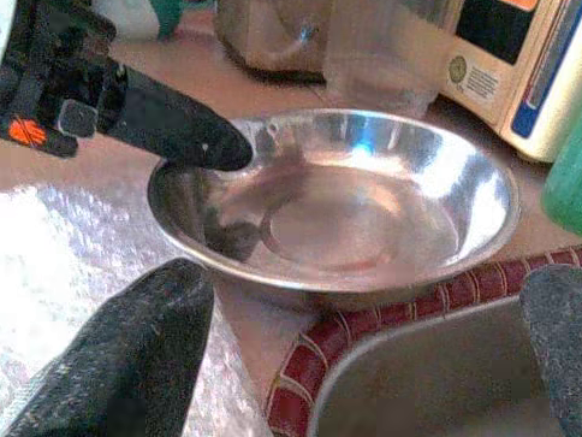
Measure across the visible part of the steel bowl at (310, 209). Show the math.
Physical size ≈ 15.5 cm
Endpoints: (152, 209), (518, 209)
Apparent size = 518 − 152 = 366 px
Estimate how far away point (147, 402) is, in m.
0.067
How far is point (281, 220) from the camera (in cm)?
25.0
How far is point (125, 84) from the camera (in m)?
0.191
